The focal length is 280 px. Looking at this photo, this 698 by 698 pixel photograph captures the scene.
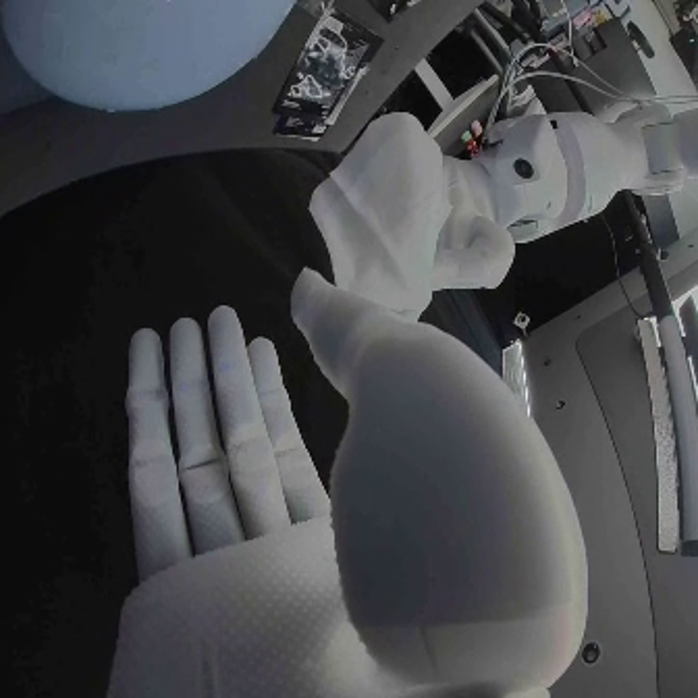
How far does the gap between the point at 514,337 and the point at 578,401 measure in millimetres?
1225

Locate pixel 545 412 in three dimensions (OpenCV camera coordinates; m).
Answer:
(1.464, 0.342, 1.746)

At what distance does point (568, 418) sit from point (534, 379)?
575 mm

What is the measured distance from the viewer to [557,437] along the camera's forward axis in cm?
150.7

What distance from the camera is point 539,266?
95.24 inches

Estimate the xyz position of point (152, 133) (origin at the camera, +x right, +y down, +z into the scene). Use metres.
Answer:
(-0.251, -0.232, 0.274)

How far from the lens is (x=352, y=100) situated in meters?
0.54

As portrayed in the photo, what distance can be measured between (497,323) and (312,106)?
111.28 inches

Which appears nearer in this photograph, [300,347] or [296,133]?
[296,133]

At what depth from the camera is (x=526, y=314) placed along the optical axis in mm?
2590

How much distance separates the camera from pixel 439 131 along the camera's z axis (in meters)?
1.39

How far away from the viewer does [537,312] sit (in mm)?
2542

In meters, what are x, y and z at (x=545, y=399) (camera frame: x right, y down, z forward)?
(1.519, 0.279, 1.823)

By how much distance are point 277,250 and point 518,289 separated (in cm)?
259.6

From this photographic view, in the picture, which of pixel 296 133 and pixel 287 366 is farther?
pixel 287 366

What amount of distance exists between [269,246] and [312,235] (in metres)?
0.24

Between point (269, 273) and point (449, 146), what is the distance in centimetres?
158.9

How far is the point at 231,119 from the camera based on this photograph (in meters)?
0.36

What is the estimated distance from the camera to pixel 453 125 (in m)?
1.43

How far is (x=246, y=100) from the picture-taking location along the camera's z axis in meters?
0.35
